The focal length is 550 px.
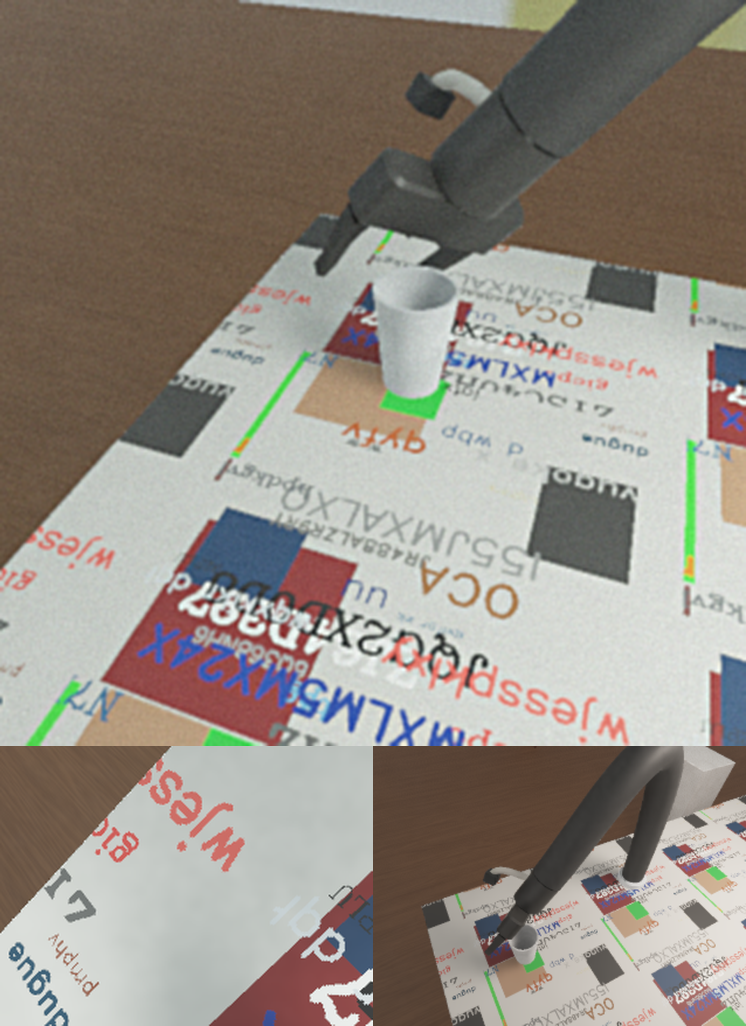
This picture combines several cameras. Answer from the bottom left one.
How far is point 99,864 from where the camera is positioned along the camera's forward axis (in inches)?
10.26

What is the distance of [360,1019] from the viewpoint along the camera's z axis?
0.636ft

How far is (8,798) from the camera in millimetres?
1440

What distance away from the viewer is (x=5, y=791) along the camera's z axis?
145.2 centimetres

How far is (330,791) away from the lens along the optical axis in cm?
22.1

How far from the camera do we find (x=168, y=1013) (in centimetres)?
22.5

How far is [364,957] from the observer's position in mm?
199

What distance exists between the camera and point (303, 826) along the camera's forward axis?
222mm

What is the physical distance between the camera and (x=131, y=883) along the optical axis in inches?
9.84
